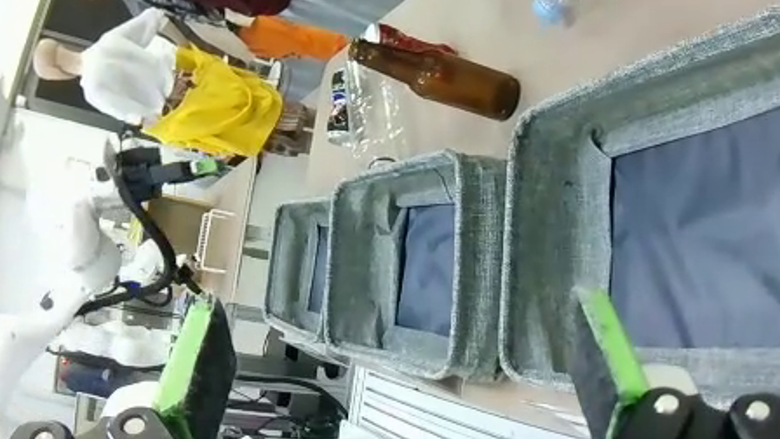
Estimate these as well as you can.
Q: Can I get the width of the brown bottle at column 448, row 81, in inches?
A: 2.1 inches
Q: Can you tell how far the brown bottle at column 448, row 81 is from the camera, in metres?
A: 0.664 metres
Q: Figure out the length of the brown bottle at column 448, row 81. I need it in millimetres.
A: 196 millimetres
